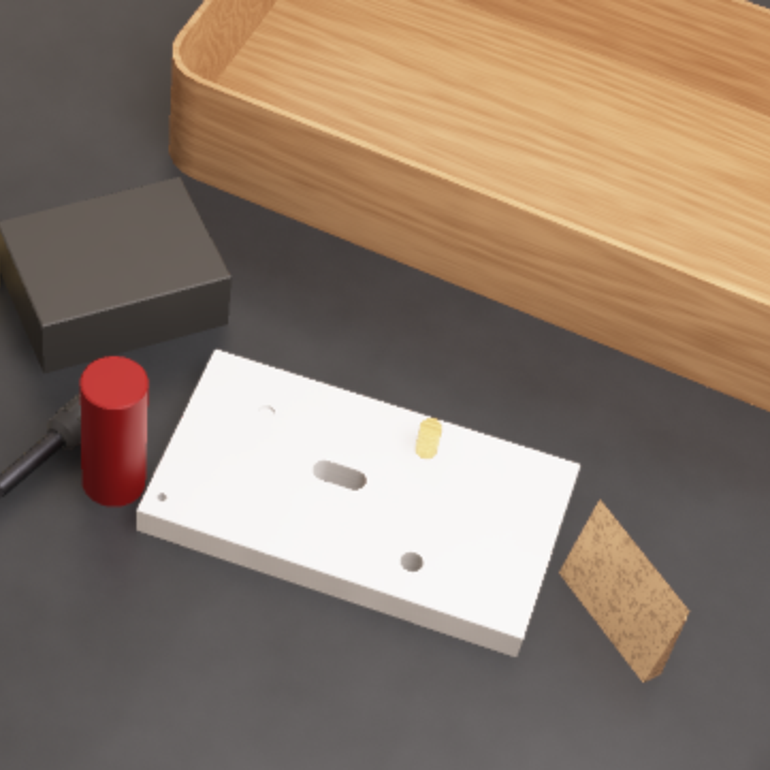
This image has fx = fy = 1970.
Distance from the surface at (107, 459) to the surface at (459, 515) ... 6 inches
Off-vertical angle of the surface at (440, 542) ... 90 degrees
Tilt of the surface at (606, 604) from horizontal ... 79 degrees
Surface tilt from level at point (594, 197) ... 0 degrees
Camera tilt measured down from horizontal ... 51 degrees
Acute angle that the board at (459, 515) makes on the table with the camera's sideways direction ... 17 degrees
